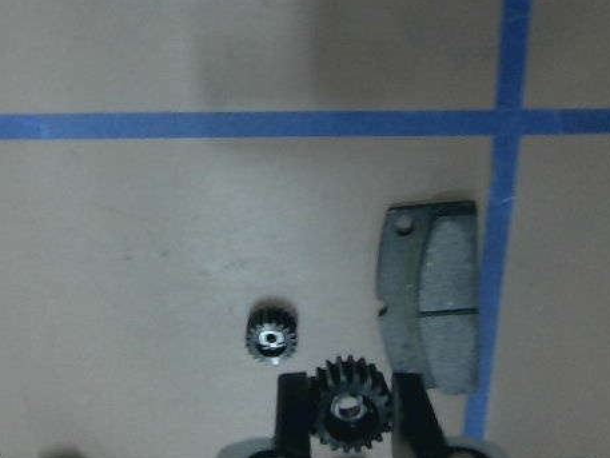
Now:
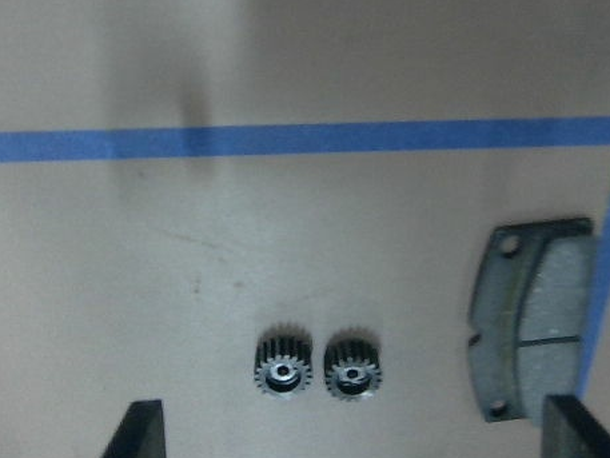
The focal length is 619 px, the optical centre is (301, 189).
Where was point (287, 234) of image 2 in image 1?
[203, 209]
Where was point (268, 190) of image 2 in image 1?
[185, 169]
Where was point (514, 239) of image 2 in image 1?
[406, 218]
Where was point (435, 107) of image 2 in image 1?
[326, 98]
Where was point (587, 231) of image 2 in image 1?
[470, 212]
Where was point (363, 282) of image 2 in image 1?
[274, 254]
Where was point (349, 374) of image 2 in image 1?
[267, 338]
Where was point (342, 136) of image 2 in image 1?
[246, 123]
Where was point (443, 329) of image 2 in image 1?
[349, 299]
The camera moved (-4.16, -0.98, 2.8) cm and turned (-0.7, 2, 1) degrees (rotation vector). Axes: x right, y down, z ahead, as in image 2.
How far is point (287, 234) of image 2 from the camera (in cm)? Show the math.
In image 1: (203, 209)
Lens distortion: small
With the camera's turn undone = (203, 209) rotated by (0.7, -2, -1) degrees = (181, 203)
Parallax in x = 181 − 287 = -106 px
Pixels from centre = 181 − 301 = -120 px
Depth = (focal length × move right − pixels from centre × move ahead) / parallax = (619 × (-4.16) − (-120) × 2.8) / (-106) = (-2575.04 − (-336)) / (-106) = -2239.04 / (-106) = 21.1 cm
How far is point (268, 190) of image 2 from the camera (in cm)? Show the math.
In image 1: (185, 169)
Lens distortion: small
With the camera's turn undone = (185, 169) rotated by (0.7, -2, -1) degrees = (162, 163)
Parallax in x = 162 − 268 = -106 px
Pixels from centre = 162 − 301 = -139 px
Depth = (focal length × move right − pixels from centre × move ahead) / parallax = (619 × (-4.16) − (-139) × 2.8) / (-106) = (-2575.04 − (-389.2)) / (-106) = -2185.84 / (-106) = 20.6 cm
